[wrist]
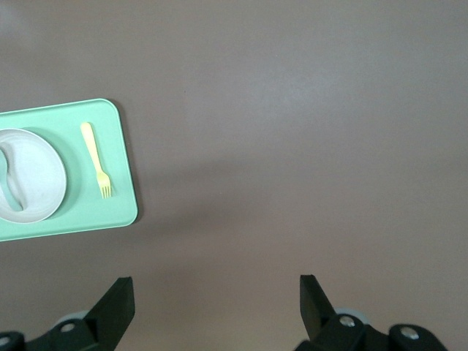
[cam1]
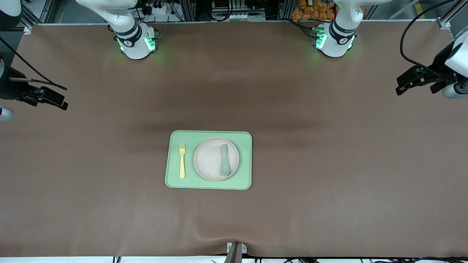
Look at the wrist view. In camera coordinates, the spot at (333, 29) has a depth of 52.9 cm.
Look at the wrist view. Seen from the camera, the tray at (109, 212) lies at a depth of 60.0 cm.
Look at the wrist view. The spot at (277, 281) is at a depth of 61.8 cm.
